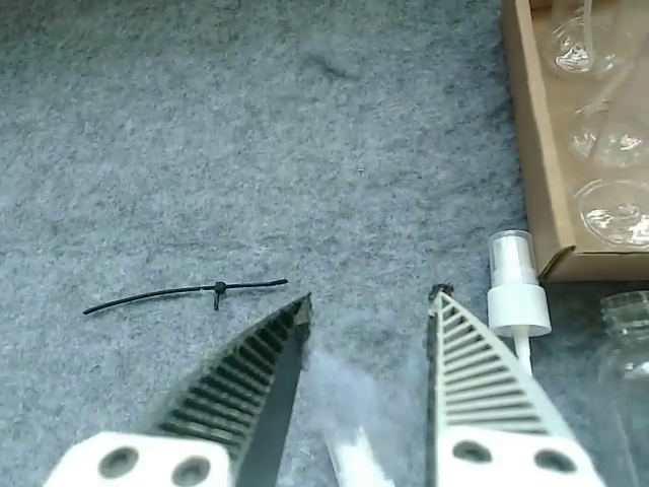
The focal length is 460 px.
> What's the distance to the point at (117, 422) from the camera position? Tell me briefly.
About 21.8cm from the camera.
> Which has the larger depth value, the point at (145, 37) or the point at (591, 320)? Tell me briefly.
It would be the point at (145, 37).
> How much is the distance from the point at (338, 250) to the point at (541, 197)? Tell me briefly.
Around 9.2cm, point to point.
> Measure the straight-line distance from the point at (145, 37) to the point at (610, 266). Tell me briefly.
I get 29.9cm.
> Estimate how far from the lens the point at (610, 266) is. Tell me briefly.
Estimated at 17.2cm.
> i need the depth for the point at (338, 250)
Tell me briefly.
It's roughly 22.3cm from the lens.
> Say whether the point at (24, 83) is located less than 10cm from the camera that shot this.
no
